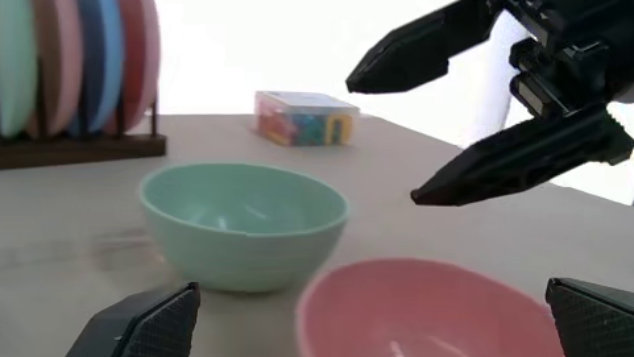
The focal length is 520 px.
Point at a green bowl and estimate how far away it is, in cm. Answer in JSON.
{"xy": [253, 207], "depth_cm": 39.6}
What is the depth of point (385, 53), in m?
0.26
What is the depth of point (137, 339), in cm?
7.4
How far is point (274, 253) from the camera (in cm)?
29.9
